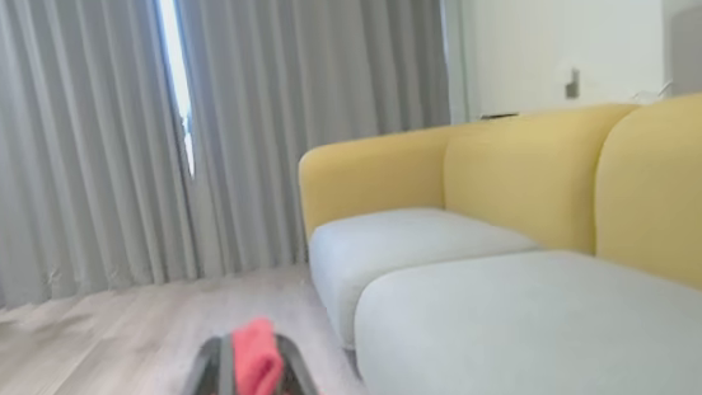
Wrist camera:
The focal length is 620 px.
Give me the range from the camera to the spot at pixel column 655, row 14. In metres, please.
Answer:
1.88 m.
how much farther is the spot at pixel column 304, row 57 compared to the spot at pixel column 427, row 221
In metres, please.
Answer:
1.34 m.
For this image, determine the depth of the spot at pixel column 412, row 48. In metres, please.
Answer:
3.70 m.
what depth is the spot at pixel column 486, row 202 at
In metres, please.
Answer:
2.32 m.
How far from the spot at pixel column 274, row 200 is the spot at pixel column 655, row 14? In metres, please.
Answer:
2.20 m.
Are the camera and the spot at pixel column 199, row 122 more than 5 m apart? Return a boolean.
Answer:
False
